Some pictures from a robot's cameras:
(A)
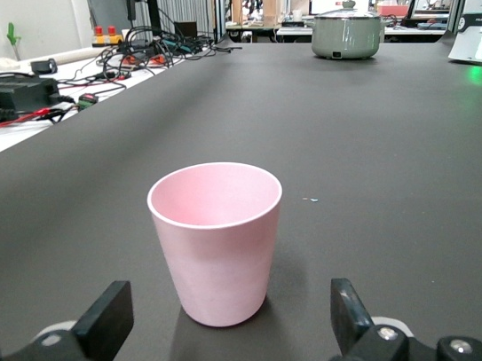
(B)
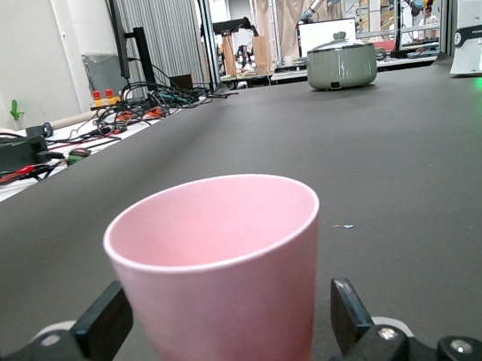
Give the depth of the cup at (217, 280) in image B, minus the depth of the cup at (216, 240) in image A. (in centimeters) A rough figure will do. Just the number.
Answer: -8
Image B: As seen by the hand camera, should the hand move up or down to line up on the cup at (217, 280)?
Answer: up
